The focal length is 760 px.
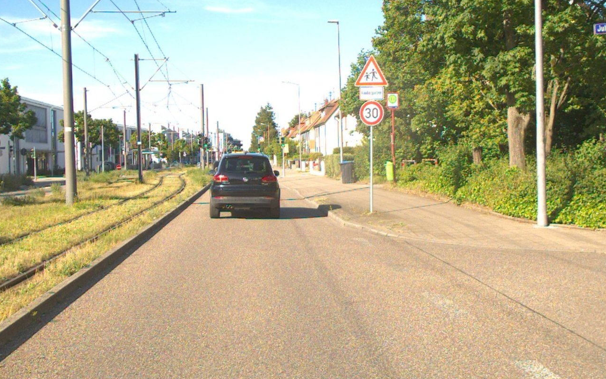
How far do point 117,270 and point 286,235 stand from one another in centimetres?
524

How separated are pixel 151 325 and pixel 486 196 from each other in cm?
1296

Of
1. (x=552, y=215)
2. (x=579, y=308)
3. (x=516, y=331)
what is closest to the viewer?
(x=516, y=331)

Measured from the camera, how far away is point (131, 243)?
13168 millimetres

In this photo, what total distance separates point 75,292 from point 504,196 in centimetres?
1165

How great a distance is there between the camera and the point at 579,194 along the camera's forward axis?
1628 cm

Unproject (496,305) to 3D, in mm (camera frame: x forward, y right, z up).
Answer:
(8235, 2047, -1172)

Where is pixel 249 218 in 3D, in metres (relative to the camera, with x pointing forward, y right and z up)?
(19.62, -1.39, -0.72)

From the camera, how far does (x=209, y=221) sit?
18.8m

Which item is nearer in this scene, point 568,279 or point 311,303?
point 311,303

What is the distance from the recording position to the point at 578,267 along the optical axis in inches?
430

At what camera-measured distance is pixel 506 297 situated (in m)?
8.83

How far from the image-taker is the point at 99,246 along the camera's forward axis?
1247 cm

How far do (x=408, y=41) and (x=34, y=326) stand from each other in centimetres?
2048

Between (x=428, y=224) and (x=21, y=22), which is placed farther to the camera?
(x=21, y=22)

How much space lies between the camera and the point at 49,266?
980 centimetres

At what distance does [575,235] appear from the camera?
14.2 m

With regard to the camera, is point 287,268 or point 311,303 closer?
point 311,303

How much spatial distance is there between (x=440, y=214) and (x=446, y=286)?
28.4 feet

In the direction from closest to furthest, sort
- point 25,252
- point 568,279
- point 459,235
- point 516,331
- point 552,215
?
point 516,331
point 568,279
point 25,252
point 459,235
point 552,215

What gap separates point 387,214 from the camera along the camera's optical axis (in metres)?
18.6

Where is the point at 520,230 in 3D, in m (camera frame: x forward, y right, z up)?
(15.06, 4.23, -0.75)

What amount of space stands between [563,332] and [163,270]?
5.55 meters
